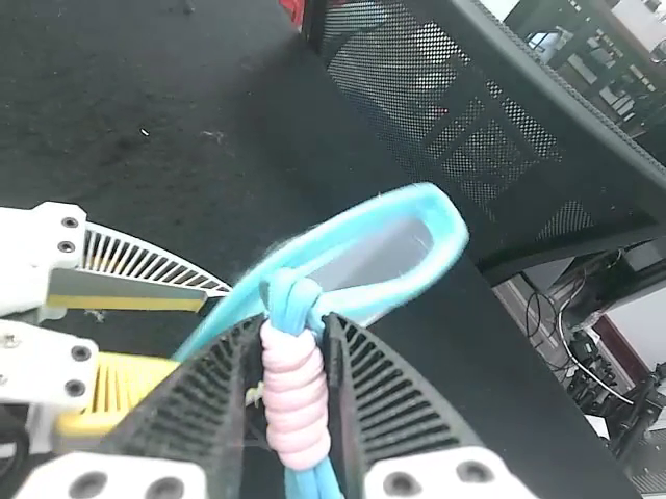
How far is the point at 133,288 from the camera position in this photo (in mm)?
184

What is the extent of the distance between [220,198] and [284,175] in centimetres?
7.5

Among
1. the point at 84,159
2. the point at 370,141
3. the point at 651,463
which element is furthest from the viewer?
the point at 651,463

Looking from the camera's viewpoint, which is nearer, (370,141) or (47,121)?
(47,121)

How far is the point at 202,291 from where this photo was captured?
205 millimetres

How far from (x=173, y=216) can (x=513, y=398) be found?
351mm

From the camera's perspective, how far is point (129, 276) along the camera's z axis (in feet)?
0.577

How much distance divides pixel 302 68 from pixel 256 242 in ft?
0.842

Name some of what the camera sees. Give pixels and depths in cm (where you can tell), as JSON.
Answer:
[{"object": "pouch", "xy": [385, 250]}, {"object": "single pink wrap", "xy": [293, 400], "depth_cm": 12.0}]

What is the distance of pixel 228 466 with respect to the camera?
0.279 ft

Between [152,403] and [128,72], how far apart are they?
441 millimetres

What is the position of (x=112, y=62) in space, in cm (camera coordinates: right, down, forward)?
(-20.5, -17.4, 45.3)

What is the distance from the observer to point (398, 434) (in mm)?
88

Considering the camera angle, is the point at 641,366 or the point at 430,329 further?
the point at 641,366

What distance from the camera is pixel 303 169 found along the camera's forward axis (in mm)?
482

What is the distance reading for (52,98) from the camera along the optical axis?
0.408 m

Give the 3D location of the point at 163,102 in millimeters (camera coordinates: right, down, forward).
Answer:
(-157, -137, 454)

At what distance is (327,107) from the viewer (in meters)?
0.545
